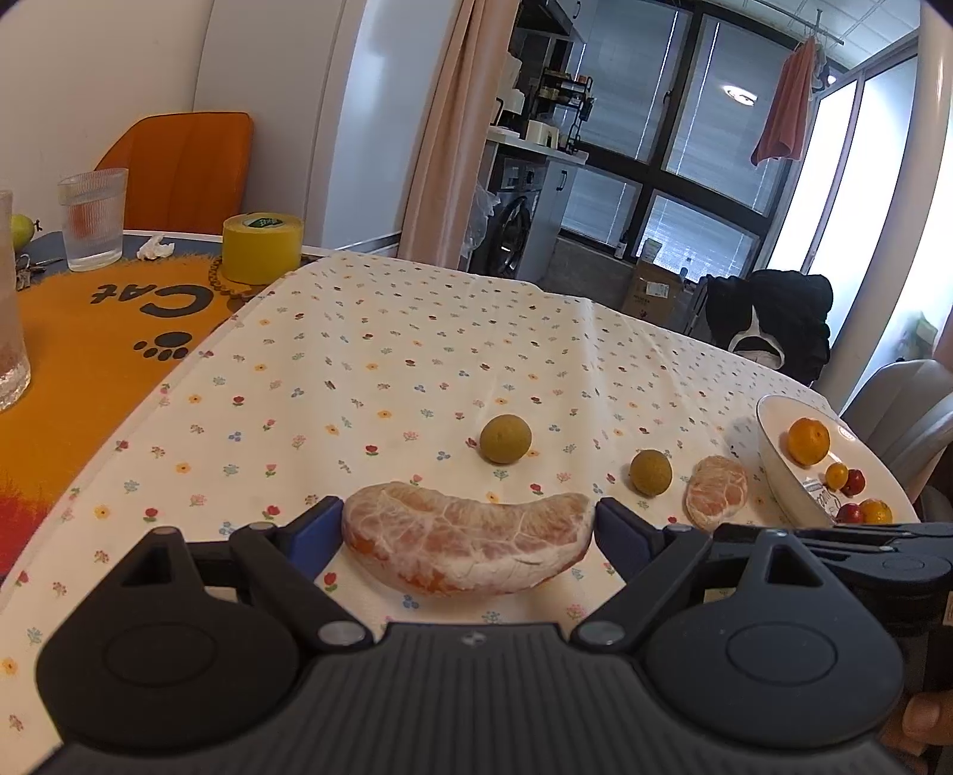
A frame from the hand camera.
Input: Suppose a bug flipped the camera feed horizontally. Would the yellow tape roll then show up to the right or left of the small yellow fruit at [507, 437]?
A) right
B) left
Output: A
Input: In a depth visualization where nearer surfaces are drawn brighter, which would appear brighter, the yellow tape roll or the small yellow fruit at [507, 437]?
A) the small yellow fruit
B) the yellow tape roll
Output: A
Input: A scan reads the image's pixels row by row starting from the top. Which does it reach first, the yellow tape roll or the small yellow fruit at [507, 437]?
A) the small yellow fruit
B) the yellow tape roll
Output: B
Input: If I drag the small yellow fruit at [507, 437] straight toward the yellow tape roll, which way does it move in the image, right or left?
A) right
B) left
Output: B
